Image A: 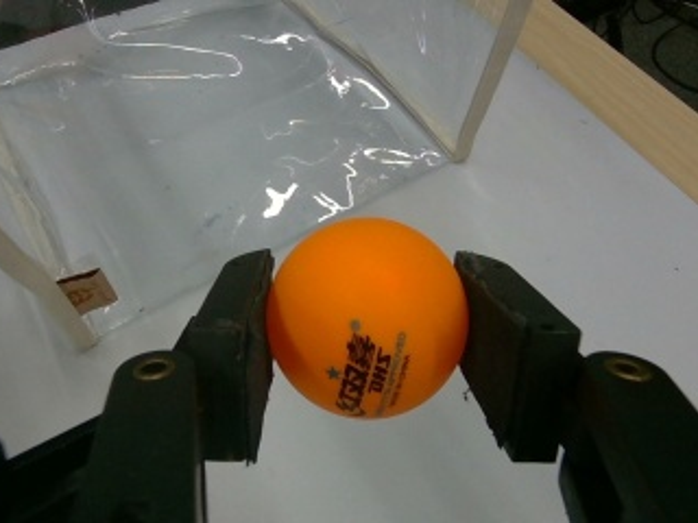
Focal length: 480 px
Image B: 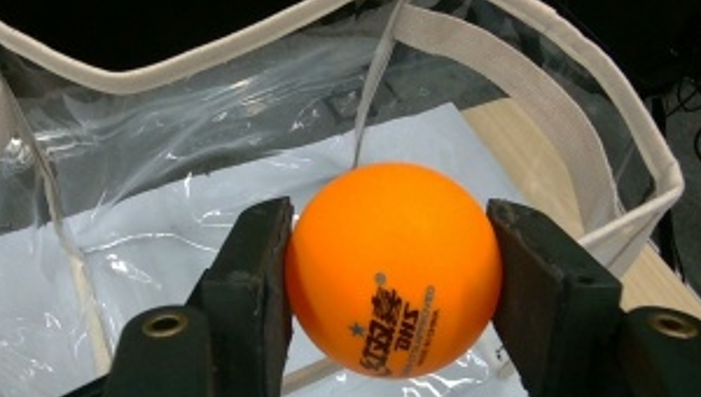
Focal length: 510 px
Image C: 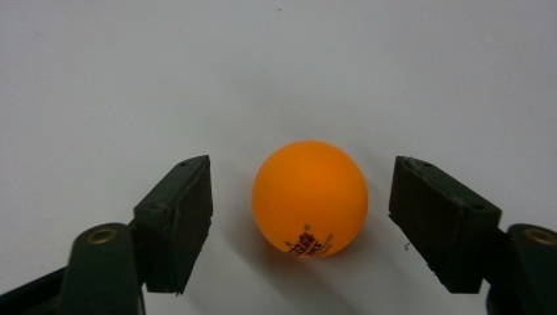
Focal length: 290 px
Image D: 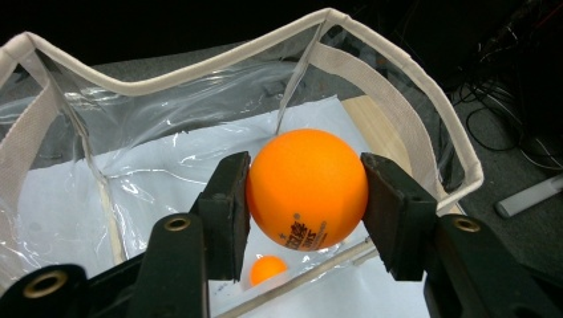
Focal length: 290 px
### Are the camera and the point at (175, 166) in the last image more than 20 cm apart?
Yes

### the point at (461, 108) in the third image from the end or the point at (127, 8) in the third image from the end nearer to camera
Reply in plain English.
Comparing how far the point at (461, 108) in the third image from the end and the point at (127, 8) in the third image from the end are from the camera, the nearer is the point at (461, 108) in the third image from the end.

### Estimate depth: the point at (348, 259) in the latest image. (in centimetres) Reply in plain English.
The z-distance from the camera to the point at (348, 259) in the latest image is 13.6 cm.

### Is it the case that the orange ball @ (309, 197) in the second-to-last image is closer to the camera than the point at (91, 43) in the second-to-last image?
Yes

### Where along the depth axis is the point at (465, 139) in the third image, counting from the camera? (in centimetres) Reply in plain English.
The distance between the lens and the point at (465, 139) in the third image is 13.4 cm.

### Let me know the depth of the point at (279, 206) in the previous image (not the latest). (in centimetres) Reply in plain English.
From where the picture was taken, the point at (279, 206) in the previous image (not the latest) is about 8.5 cm away.

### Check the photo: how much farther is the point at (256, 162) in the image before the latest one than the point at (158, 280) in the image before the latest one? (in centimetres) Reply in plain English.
The camera's distance to the point at (256, 162) in the image before the latest one is greater than its distance to the point at (158, 280) in the image before the latest one by 6.2 cm.

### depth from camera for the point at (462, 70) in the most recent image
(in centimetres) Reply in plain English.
The point at (462, 70) in the most recent image has a depth from the camera of 144.2 cm.

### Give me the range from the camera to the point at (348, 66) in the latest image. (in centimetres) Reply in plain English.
From the lens, the point at (348, 66) in the latest image is about 26.6 cm away.

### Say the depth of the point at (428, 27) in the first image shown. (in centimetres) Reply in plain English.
Looking through the camera, the point at (428, 27) in the first image shown is about 36.8 cm away.

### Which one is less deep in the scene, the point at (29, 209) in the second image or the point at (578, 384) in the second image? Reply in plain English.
In the depth comparison of the point at (29, 209) in the second image and the point at (578, 384) in the second image, the closer one is the point at (578, 384) in the second image.

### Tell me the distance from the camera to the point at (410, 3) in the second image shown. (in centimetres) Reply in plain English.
Looking through the camera, the point at (410, 3) in the second image shown is about 28.7 cm away.

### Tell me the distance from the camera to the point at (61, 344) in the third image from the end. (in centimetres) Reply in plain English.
The estimated depth of the point at (61, 344) in the third image from the end from the camera is 33.1 cm.

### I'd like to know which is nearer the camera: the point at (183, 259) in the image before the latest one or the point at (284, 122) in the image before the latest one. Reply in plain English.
From the camera's viewpoint, the closer of the point at (183, 259) in the image before the latest one and the point at (284, 122) in the image before the latest one is the point at (183, 259) in the image before the latest one.

